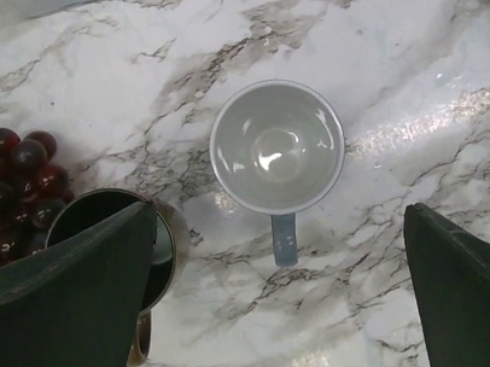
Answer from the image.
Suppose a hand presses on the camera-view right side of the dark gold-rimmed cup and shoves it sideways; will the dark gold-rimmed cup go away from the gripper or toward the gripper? Away from the gripper.
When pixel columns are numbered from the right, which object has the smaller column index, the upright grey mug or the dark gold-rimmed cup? The upright grey mug.
